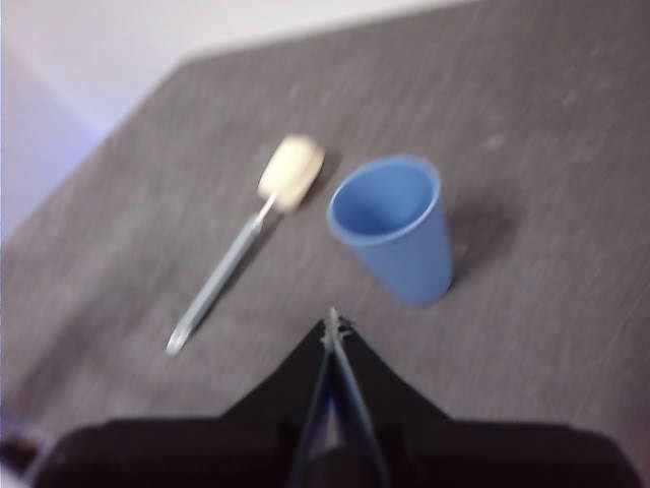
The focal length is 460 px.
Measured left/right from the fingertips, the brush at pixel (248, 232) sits ten centimetres to the left.
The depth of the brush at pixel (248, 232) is fifty-two centimetres.
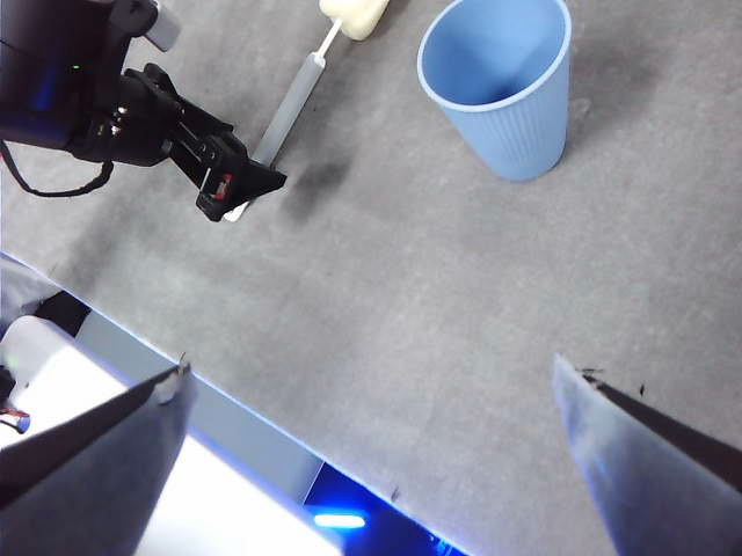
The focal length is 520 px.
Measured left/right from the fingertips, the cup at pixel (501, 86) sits eight centimetres to the right.
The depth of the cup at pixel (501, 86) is thirty-five centimetres.
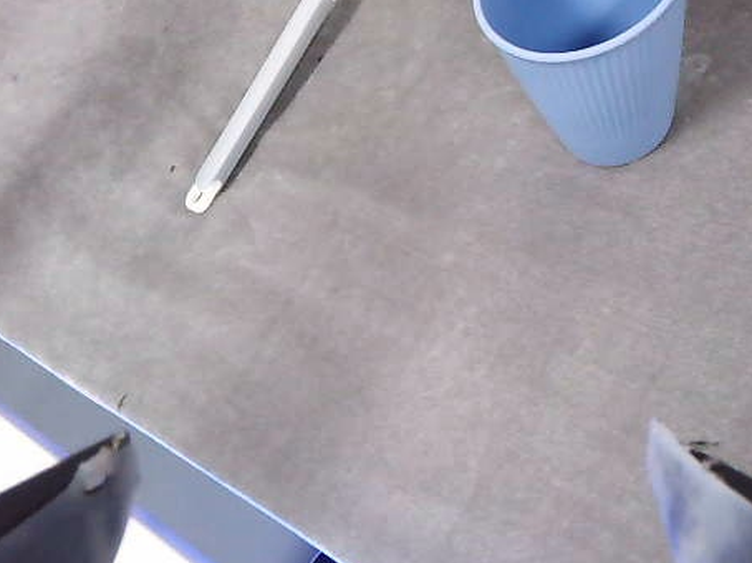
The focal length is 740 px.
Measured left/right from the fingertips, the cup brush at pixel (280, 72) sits eight centimetres to the left.
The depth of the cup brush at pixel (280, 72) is forty-eight centimetres.
